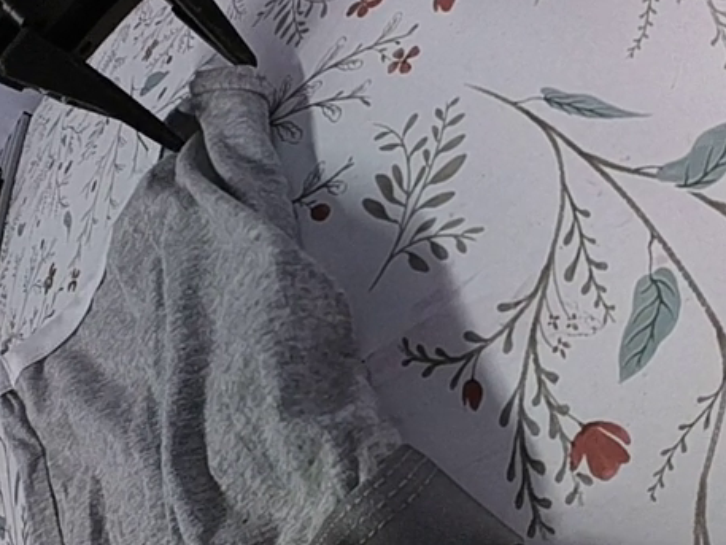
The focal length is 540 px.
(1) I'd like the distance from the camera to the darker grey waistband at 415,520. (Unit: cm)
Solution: 9
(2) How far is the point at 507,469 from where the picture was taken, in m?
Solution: 0.10
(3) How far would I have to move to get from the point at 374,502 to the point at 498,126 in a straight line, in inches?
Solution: 4
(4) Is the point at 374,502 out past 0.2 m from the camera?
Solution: nope
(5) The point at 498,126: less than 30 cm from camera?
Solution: yep
